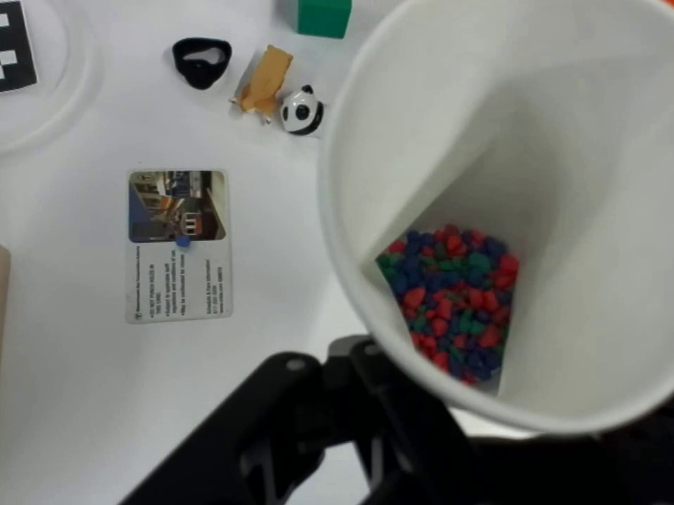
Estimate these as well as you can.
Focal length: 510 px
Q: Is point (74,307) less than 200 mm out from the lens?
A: no
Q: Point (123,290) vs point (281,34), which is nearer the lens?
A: point (123,290)
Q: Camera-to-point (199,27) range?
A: roughly 309 mm
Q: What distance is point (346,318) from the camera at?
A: roughly 284 mm
